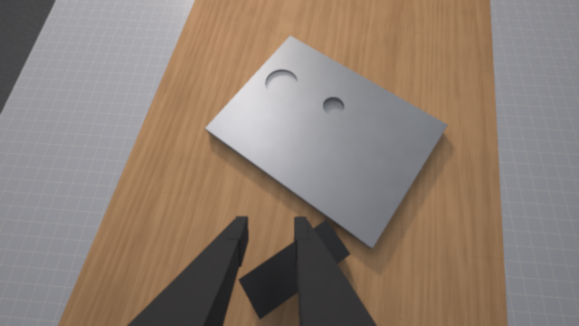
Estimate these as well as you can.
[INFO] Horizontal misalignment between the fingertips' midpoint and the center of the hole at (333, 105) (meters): 0.13 meters
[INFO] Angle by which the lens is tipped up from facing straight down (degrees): 19 deg
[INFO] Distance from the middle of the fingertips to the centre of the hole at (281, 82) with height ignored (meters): 0.15 meters
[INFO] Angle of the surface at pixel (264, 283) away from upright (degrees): 90 deg
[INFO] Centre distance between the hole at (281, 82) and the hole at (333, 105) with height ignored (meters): 0.06 meters
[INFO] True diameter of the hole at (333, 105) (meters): 0.02 meters
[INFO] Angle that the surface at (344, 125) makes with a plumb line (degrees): 90 deg
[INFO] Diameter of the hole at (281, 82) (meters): 0.03 meters
